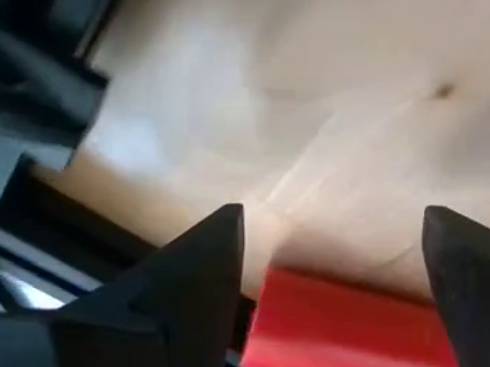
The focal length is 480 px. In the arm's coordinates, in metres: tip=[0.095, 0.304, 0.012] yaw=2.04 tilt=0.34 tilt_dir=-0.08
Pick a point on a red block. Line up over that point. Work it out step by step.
Red block: at (348, 339)
Where the gripper would land: (328, 176)
Error right in the image: about 0.010 m
Error up in the image: about -0.043 m
Image right, in the arm's axes = (cos(yaw), sin(yaw)) = (cos(2.04), sin(2.04)) = (-0.452, 0.892)
Image up, in the arm's axes = (-sin(yaw), cos(yaw)) = (-0.892, -0.452)
Move = error right * image right + error up * image up = 0.010 * (-0.452, 0.892) + (-0.043) * (-0.892, -0.452) = (0.034, 0.028) m
Goal = tip + move = (0.095, 0.304) + (0.034, 0.028) = (0.129, 0.332) m
Length of the move = sqrt(0.034^2 + 0.028^2) = 0.044 m
Lined up already (within 0.02 m)? 0.044 >= 0.02, so no
